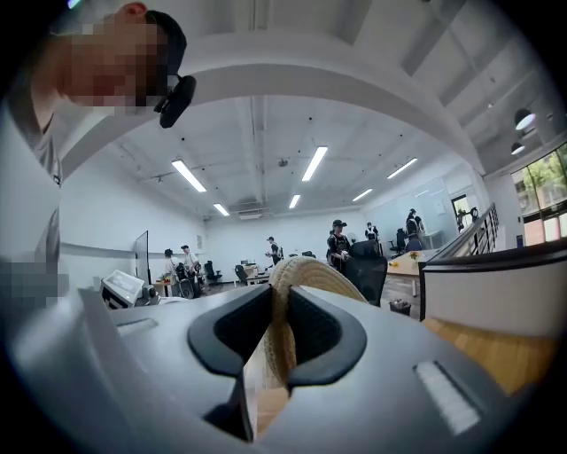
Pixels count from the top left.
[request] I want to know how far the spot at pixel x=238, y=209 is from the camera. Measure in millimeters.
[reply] Depth: 5740 mm.
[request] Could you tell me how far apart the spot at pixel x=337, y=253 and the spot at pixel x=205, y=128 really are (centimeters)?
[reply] Close to 329.0 cm.
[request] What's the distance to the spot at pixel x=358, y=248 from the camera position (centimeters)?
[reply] About 127.8 cm.
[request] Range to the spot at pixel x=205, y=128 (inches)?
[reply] 77.9 in or so.
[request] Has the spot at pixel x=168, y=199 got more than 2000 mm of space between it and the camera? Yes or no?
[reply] Yes
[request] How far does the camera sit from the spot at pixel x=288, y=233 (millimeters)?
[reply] Estimated at 5865 mm.
